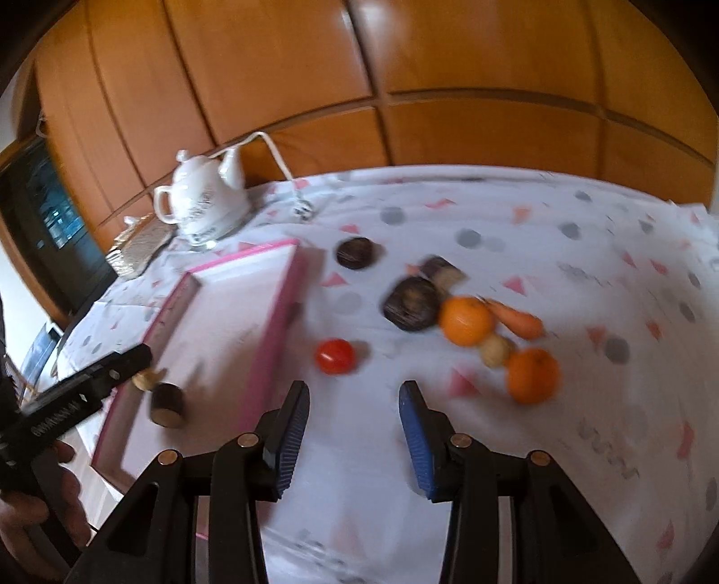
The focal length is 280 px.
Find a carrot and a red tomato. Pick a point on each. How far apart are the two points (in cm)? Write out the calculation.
Carrot: at (517, 319), depth ≈ 18.4 cm
Red tomato: at (335, 355), depth ≈ 19.8 cm
Difference in the image plane ≈ 14.0 cm
Depth difference = 19.8 - 18.4 = 1.4 cm
Distance = √(difference in the image plane² + depth difference²) = √(14.0² + 1.4²) = 14.1 cm
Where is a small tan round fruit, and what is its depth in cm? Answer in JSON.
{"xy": [143, 381], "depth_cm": 22.5}
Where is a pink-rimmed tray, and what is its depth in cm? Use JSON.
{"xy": [274, 324], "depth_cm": 22.8}
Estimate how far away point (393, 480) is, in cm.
14.3
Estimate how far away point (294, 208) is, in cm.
41.4
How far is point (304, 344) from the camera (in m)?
0.234
